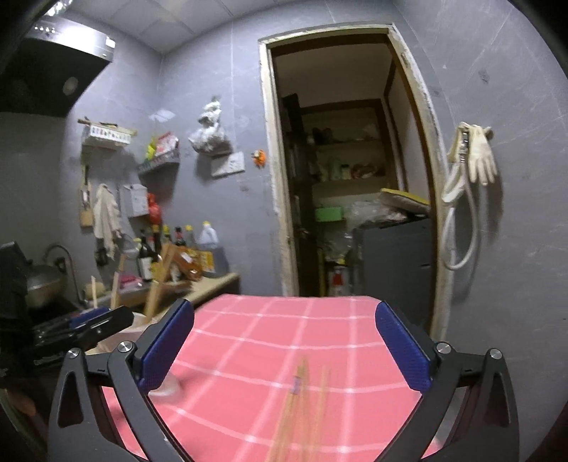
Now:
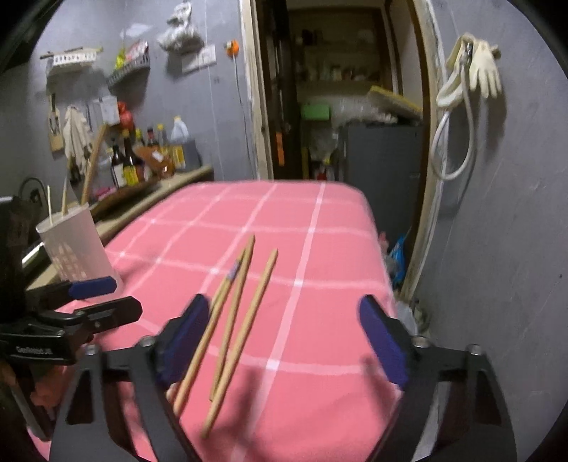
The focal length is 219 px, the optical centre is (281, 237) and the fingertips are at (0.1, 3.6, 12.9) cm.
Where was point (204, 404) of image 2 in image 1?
out of view
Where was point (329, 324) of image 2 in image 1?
[381, 416]
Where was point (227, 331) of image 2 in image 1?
[302, 432]
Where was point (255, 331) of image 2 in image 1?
[325, 429]
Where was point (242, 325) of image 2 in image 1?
[314, 426]
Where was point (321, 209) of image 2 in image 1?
[357, 326]
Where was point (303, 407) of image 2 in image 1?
out of view
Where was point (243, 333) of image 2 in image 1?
[316, 432]
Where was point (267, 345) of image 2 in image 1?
[337, 437]
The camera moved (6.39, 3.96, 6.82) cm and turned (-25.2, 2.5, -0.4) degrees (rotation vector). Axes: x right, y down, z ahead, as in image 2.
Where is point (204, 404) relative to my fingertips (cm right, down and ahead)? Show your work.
Match in image 1: out of view, so can't triangulate
Estimated depth ≈ 12.0 cm
Right of the camera ≈ -5.8 cm
Down from the camera ≈ 12.5 cm
From the fingertips = (right, down, depth) - fingertips = (-5.8, 12.5, 12.0) - (0.1, 3.6, 12.9) = (-5.9, 8.9, -0.9) cm
Between the fingers? no
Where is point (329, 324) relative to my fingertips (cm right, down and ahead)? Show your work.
Match in image 1: (381, 416)
Lens distortion: too large to triangulate
Estimated depth ≈ 18.3 cm
Right of the camera ≈ 4.3 cm
Down from the camera ≈ 7.9 cm
From the fingertips = (right, down, depth) - fingertips = (4.3, 7.9, 18.3) - (0.1, 3.6, 12.9) = (4.2, 4.3, 5.4) cm
Between the fingers? no
